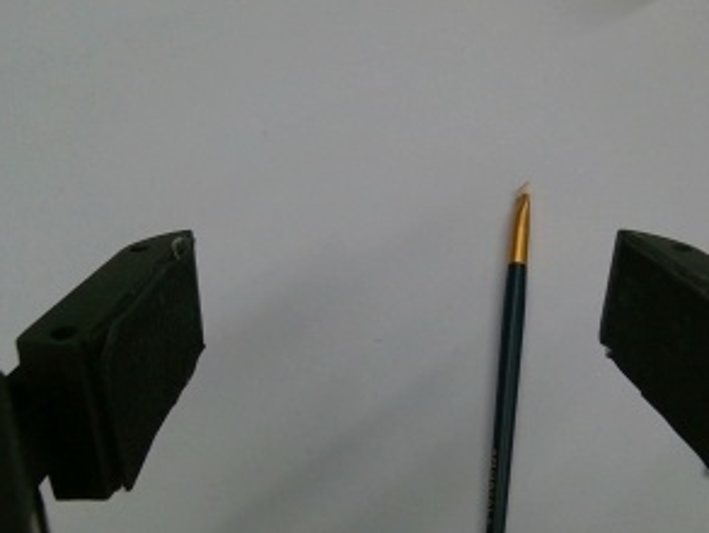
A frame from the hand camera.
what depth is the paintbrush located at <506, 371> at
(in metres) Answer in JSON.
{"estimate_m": 0.189}
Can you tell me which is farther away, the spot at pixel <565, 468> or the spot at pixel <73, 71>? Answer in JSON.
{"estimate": "spot at pixel <73, 71>"}
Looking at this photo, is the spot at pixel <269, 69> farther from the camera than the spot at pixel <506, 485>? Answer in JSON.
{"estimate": true}
